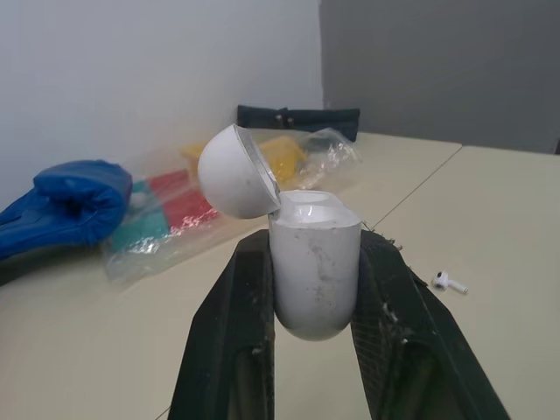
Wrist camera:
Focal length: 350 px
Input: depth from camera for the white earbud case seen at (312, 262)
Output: I'd estimate 7.0 cm.
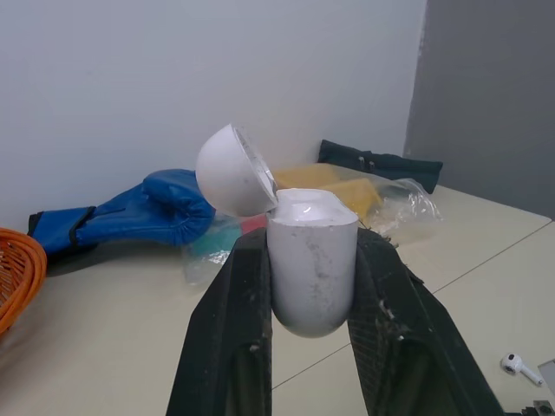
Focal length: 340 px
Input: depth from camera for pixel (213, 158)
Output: I'd estimate 7.4 cm.
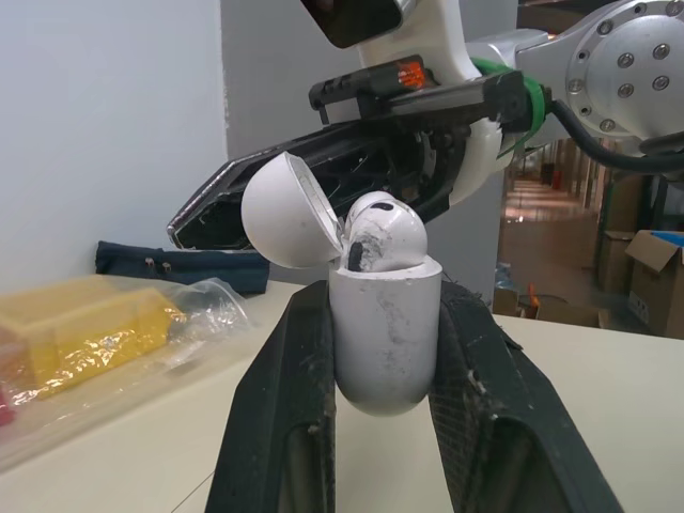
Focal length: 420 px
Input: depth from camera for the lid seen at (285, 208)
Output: I'd estimate 7.8 cm.
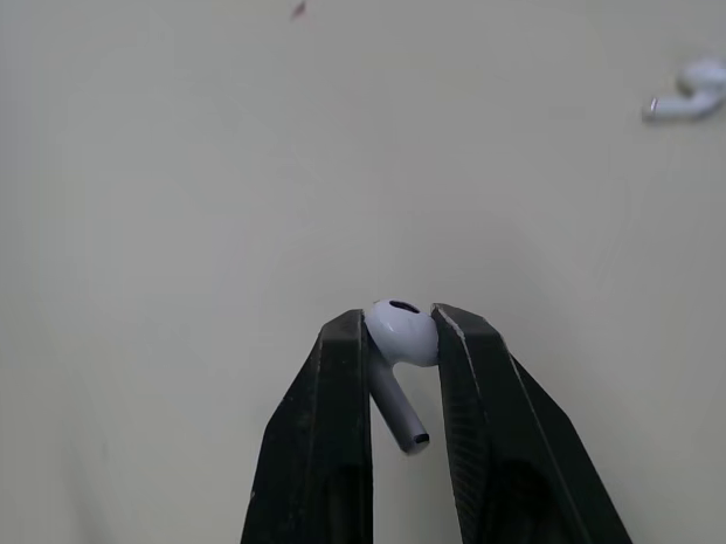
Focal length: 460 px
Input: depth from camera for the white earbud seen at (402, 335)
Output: I'd estimate 8.9 cm.
